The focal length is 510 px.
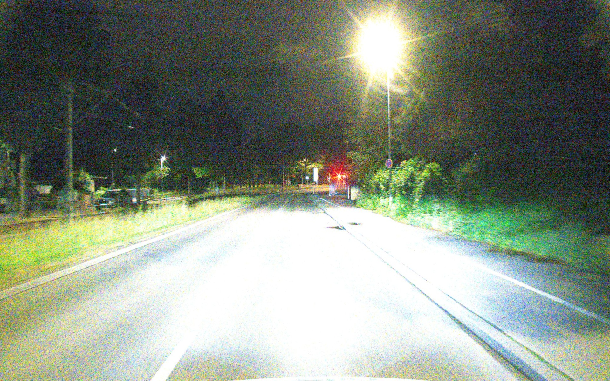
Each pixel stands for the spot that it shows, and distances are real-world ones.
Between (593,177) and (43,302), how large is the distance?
12.6 meters

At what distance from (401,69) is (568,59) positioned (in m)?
5.05

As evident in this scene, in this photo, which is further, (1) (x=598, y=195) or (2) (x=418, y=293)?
(1) (x=598, y=195)

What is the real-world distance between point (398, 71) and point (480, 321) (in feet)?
41.2

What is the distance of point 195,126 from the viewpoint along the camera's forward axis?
70.1 meters

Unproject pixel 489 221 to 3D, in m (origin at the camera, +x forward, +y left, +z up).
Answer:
(13.44, -4.83, -0.78)

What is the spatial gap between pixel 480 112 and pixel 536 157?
2.49 metres

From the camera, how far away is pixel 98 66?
29.9 meters

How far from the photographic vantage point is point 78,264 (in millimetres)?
9970

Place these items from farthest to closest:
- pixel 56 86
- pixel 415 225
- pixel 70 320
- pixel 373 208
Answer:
pixel 373 208, pixel 56 86, pixel 415 225, pixel 70 320

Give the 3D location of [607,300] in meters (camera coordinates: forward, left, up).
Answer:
(6.20, -3.68, -1.27)

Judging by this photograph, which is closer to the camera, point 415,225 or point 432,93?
point 432,93

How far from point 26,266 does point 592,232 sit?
10.8 metres

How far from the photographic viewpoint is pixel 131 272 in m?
9.48

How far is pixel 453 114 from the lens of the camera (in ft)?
66.7

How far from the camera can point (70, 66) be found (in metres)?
31.2

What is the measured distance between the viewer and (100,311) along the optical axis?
654 centimetres

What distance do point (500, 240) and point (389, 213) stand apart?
1253cm

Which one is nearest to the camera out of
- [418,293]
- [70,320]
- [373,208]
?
[70,320]

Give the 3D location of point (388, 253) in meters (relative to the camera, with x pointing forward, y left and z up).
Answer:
(11.54, -1.88, -1.34)

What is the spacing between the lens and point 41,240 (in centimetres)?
1138

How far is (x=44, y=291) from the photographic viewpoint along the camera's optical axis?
25.6 ft
